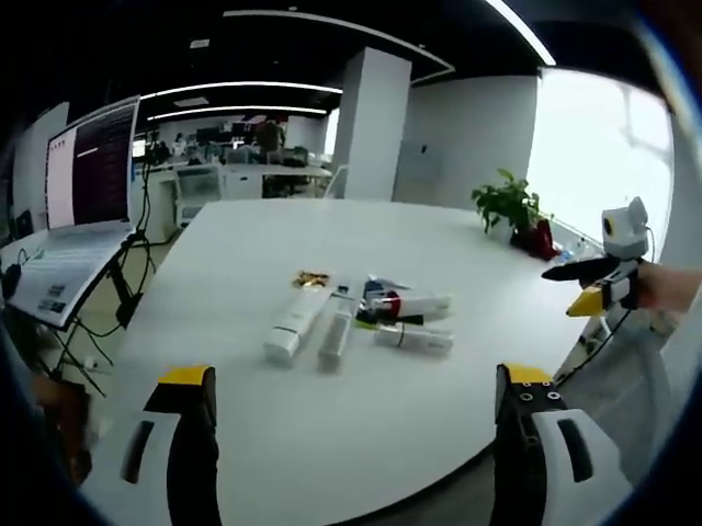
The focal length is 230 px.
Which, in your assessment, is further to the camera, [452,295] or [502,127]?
[502,127]

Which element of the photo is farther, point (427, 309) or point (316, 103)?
point (316, 103)

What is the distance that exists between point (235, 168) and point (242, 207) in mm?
2077

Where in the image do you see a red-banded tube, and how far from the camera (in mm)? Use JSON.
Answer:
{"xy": [412, 300], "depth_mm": 388}

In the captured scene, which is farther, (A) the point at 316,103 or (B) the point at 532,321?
(A) the point at 316,103

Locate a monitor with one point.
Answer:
(89, 175)

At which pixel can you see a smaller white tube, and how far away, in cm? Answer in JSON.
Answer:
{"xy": [414, 339], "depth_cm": 32.4}

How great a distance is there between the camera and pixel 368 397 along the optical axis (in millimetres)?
251

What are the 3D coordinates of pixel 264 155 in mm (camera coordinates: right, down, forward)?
(-1641, -1956, 3658)

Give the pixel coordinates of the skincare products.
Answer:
(355,315)

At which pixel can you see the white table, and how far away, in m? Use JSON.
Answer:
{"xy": [439, 230], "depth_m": 0.947}

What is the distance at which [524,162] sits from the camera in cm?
192.6

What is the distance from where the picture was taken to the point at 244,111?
4731mm

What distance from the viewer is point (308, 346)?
314 mm

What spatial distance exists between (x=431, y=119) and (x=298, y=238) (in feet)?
11.57

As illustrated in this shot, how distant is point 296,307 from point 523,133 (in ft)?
9.67

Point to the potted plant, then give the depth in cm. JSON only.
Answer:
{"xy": [507, 202], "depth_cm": 88.6}

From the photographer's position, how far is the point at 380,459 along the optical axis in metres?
0.18

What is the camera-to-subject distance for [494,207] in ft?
3.11

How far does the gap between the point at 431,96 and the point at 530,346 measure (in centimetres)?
397.7

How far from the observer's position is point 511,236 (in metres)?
0.99

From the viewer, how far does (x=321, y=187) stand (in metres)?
3.53

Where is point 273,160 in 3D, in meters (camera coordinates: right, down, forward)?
(-1.379, -1.727, 3.474)
